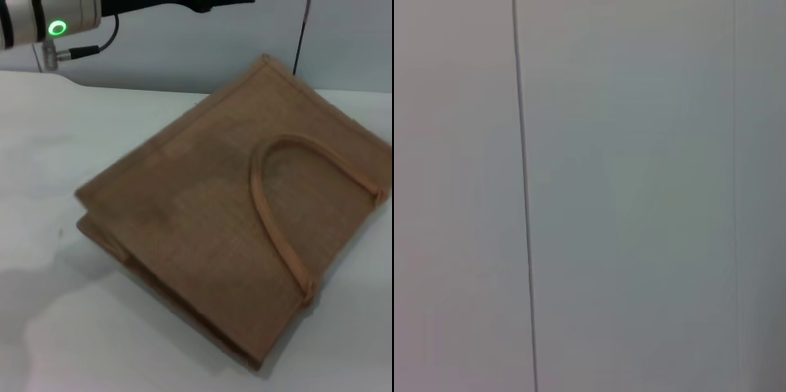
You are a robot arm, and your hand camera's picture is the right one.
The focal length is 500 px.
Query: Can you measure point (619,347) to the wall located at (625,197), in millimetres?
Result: 139 millimetres
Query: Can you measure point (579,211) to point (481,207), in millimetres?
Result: 99 millimetres
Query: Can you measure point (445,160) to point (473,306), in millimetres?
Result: 97 millimetres
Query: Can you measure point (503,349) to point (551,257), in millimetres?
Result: 75 millimetres
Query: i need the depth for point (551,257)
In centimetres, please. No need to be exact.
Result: 38 centimetres
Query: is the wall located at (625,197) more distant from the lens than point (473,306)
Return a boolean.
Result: true
